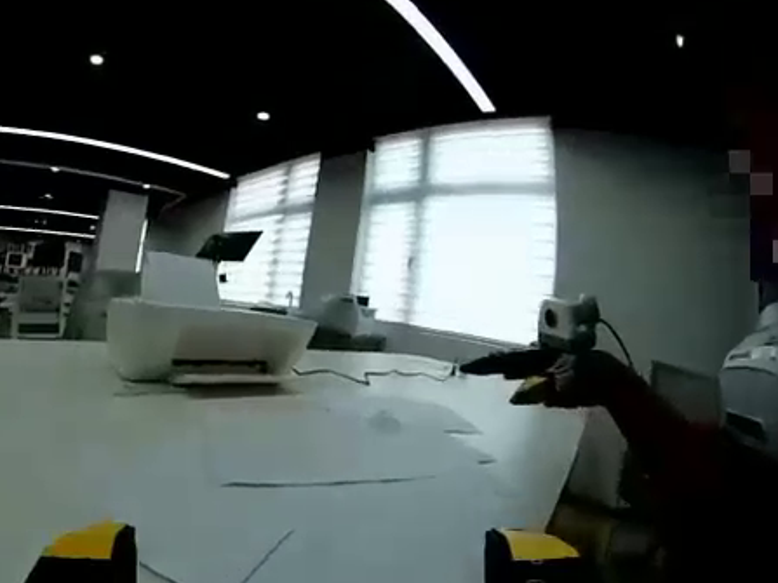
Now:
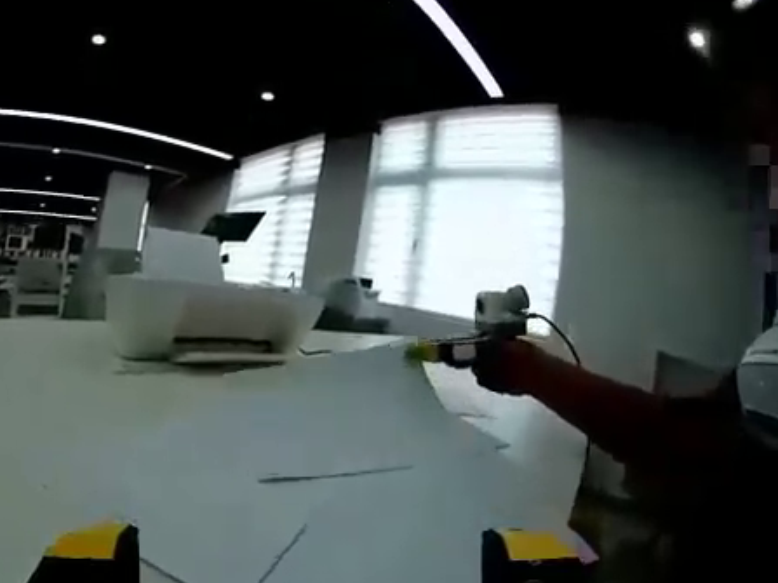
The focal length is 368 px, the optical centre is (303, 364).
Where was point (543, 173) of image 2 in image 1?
[537, 186]
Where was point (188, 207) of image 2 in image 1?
[187, 226]
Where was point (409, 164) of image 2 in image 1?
[404, 181]
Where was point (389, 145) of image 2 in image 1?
[383, 162]
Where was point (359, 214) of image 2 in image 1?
[355, 232]
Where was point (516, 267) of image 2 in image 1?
[512, 281]
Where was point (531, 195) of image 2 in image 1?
[525, 209]
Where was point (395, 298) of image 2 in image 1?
[392, 315]
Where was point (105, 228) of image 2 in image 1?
[104, 247]
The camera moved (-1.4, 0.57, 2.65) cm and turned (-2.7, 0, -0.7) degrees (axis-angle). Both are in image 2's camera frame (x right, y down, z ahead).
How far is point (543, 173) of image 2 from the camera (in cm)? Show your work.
Same point in image 1: (537, 186)
Lens distortion: too large to triangulate
Depth ≈ 192.2 cm
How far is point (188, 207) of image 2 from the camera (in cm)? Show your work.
Same point in image 1: (187, 226)
Lens distortion: too large to triangulate
Depth ≈ 544.1 cm
